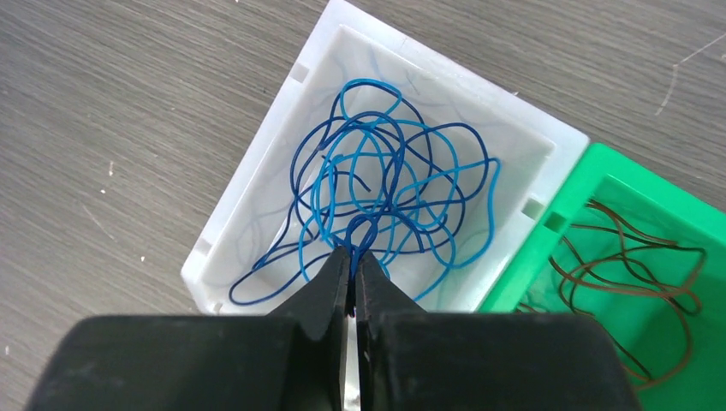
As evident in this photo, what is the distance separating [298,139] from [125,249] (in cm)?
17.4

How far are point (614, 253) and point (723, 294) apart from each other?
4.7cm

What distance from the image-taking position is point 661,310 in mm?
209

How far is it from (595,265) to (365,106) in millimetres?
163

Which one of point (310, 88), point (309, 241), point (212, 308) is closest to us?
point (310, 88)

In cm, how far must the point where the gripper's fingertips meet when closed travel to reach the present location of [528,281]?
7.3

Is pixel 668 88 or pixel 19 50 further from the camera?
pixel 19 50

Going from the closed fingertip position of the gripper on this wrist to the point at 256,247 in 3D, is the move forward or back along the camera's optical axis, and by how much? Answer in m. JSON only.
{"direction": "forward", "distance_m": 0.060}

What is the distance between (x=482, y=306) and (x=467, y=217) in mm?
72

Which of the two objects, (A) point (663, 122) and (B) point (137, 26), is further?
(B) point (137, 26)

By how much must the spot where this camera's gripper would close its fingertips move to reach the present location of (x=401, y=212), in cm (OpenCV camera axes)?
(2.8, -1.6, 7.2)

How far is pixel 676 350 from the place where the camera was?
18.9 cm

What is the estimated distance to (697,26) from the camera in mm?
204

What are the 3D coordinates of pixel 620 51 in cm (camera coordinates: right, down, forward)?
(15.0, -9.1, 21.0)

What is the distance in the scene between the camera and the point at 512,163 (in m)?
0.165

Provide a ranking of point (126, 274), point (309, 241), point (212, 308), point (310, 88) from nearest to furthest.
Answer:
point (310, 88), point (212, 308), point (309, 241), point (126, 274)

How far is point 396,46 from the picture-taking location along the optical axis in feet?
0.498

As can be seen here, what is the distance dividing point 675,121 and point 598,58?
5.5 centimetres

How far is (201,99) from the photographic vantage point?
0.810 ft

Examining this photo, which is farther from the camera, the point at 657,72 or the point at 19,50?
the point at 19,50

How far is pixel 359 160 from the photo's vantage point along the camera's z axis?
0.221 metres

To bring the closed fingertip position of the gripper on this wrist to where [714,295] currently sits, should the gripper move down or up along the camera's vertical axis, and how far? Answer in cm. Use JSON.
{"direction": "down", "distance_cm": 2.4}

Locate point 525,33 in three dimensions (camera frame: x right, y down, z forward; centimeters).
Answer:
(9.8, -10.4, 21.6)

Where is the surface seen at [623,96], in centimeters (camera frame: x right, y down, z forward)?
(15.3, -6.6, 21.1)

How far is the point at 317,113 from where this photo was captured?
17.5 centimetres

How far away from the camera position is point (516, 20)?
21.7 centimetres

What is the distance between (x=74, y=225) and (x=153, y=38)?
0.476 ft
